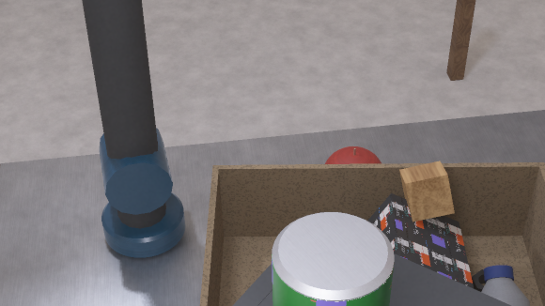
The camera sees the block at column 427, row 191 at a depth of 99.0 cm.
The camera sees pixel column 13, row 298 at a depth of 105.0 cm.
The camera sees the can at column 331, row 305 at a depth of 49.7 cm.
